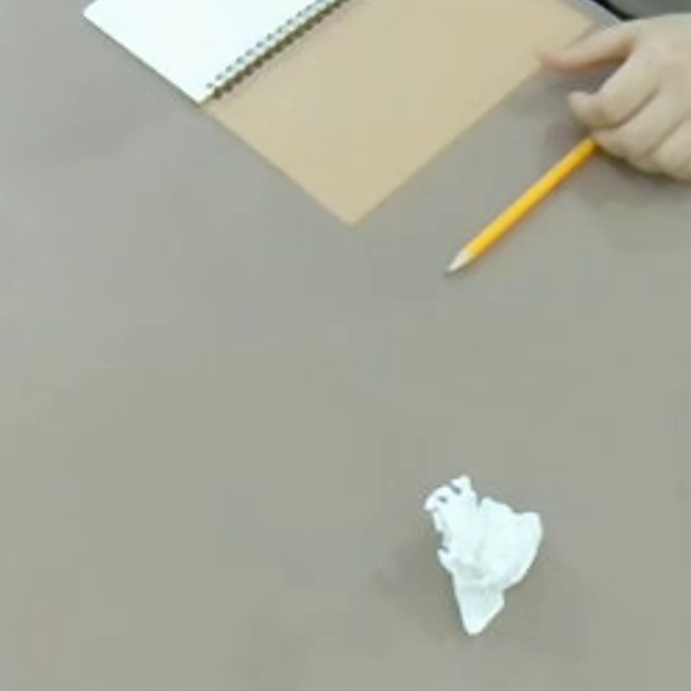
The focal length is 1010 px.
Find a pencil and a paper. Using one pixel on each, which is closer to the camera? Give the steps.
Pencil: at (578, 157), depth ~ 54.2 cm
Paper: at (488, 539), depth ~ 44.9 cm
Comparison: 44.9 < 54.2
Closer: paper
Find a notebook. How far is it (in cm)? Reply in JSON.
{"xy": [341, 29], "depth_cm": 59.9}
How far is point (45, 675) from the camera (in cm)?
47.4
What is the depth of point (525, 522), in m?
0.464
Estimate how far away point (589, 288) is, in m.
0.523
